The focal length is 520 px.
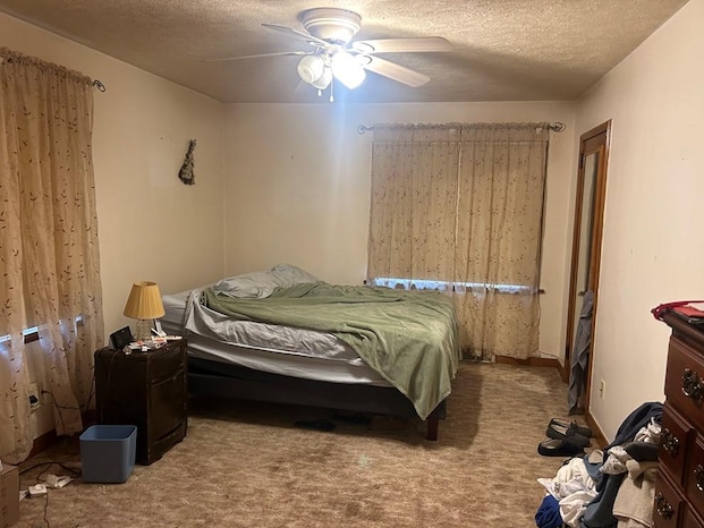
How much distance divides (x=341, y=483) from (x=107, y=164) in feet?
8.19

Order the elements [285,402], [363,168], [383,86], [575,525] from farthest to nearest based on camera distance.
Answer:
[363,168] > [383,86] > [285,402] > [575,525]

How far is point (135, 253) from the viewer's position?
147 inches

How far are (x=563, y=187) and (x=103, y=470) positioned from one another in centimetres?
408

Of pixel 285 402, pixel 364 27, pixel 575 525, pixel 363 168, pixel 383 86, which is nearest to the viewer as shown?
pixel 575 525

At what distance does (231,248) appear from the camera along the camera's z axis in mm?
5290

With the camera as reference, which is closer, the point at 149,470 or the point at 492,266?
the point at 149,470

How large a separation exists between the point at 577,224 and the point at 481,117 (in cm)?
128

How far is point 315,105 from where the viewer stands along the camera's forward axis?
492cm

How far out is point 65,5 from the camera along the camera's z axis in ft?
8.02

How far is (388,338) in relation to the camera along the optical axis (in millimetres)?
3141

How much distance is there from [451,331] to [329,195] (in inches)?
80.7

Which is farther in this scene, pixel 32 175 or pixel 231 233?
pixel 231 233

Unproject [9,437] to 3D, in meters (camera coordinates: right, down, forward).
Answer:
(-1.73, 0.88, 2.61)

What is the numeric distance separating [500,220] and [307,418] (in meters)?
2.44

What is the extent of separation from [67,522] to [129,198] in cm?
212

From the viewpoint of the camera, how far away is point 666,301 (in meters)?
2.31

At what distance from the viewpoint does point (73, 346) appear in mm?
3056

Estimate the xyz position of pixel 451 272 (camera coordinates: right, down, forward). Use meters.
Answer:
(0.92, 0.08, 4.75)

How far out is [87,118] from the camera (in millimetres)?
3135

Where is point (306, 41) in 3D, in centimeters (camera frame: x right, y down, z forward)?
(-24, -116, 268)

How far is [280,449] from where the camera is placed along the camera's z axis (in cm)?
307

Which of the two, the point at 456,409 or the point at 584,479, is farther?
the point at 456,409
